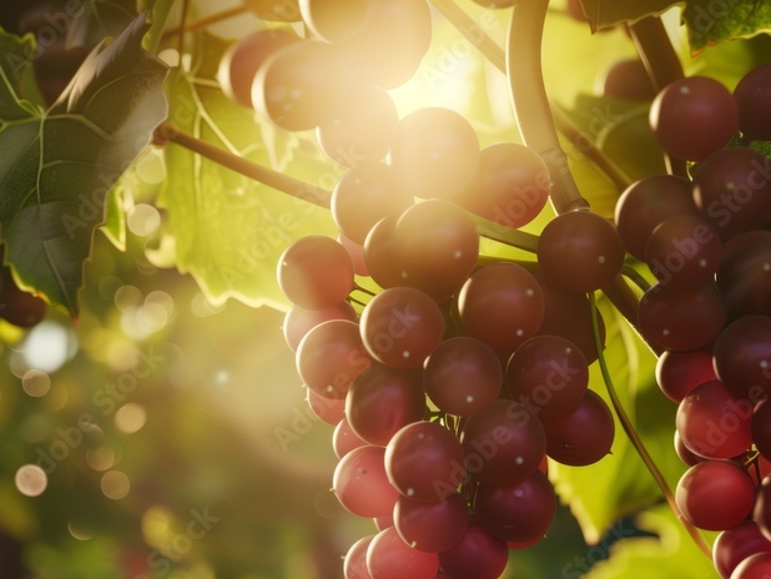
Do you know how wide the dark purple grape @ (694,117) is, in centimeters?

1.8 cm.

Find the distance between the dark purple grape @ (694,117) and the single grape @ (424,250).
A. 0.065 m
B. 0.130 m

A.

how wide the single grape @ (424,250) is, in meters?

0.021 m.

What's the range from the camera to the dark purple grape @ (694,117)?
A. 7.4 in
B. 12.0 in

B.

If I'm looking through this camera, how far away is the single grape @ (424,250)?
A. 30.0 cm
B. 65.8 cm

A.

